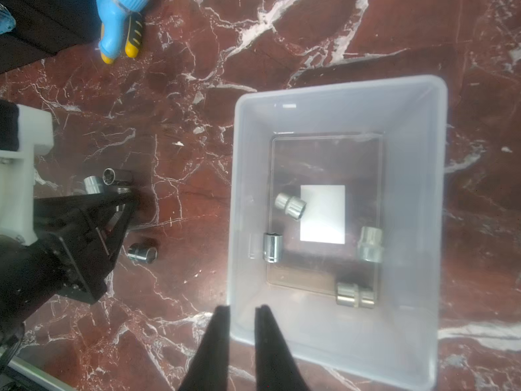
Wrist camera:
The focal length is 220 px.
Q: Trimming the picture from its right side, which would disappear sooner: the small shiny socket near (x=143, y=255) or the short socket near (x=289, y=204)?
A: The short socket
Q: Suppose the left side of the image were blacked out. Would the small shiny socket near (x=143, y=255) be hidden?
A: Yes
